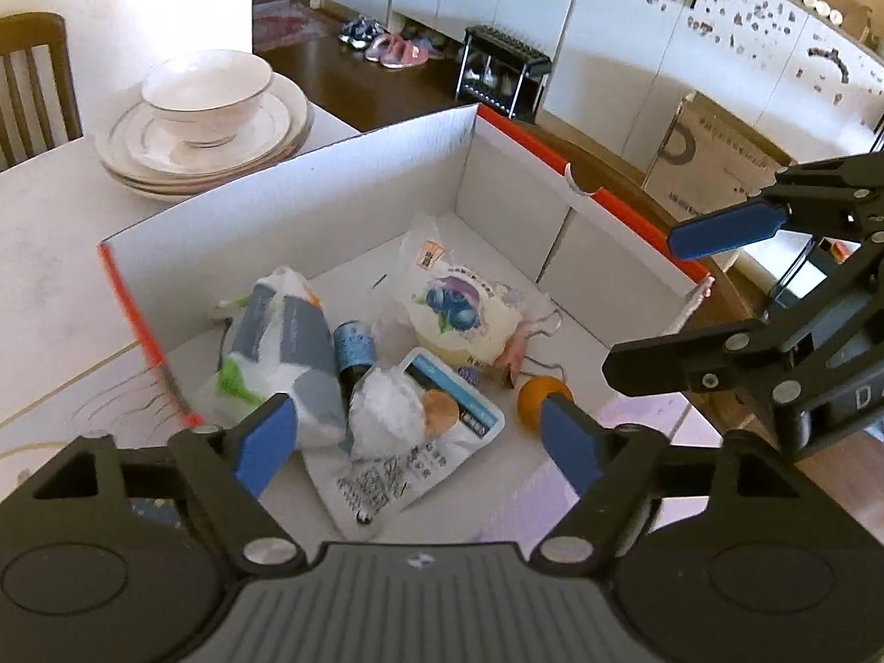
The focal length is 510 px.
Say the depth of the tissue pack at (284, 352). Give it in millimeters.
254
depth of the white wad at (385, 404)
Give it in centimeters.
25.2
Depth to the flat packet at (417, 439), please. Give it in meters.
0.255
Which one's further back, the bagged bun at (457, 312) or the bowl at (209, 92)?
bowl
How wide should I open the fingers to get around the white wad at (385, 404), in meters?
0.039
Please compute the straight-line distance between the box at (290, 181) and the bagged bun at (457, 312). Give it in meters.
0.123
